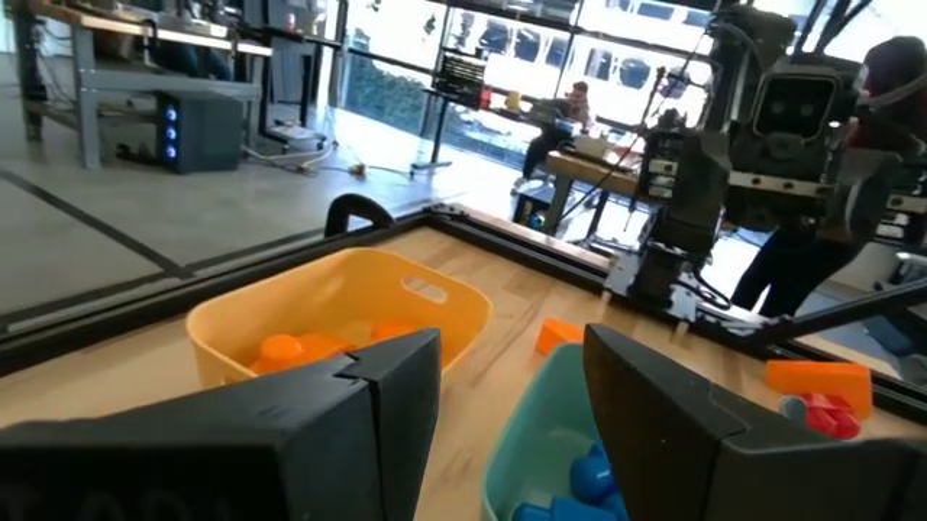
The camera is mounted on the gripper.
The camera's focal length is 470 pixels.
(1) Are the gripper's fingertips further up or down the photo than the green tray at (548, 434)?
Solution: up
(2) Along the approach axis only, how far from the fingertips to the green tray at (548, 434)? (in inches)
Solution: 8.1in
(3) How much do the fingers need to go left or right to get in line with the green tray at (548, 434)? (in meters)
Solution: right: 0.052m
